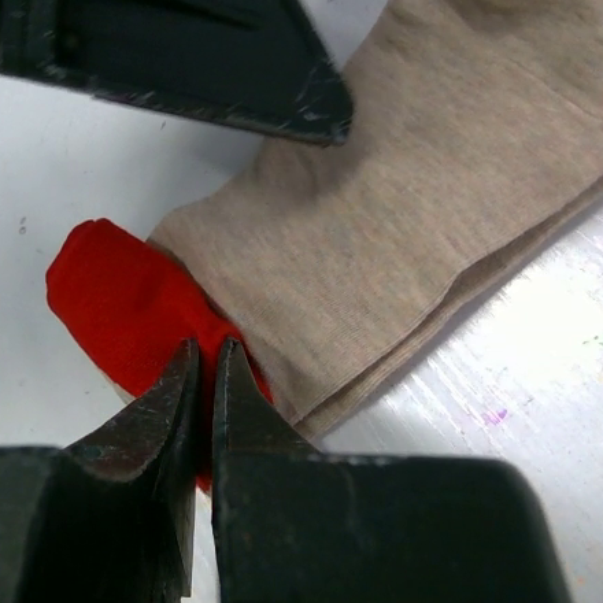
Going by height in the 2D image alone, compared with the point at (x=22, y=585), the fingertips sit higher.
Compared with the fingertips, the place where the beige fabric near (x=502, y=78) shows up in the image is higher.
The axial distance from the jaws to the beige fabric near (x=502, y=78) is 0.05 meters.
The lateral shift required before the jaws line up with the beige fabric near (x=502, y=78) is 0.08 meters right.
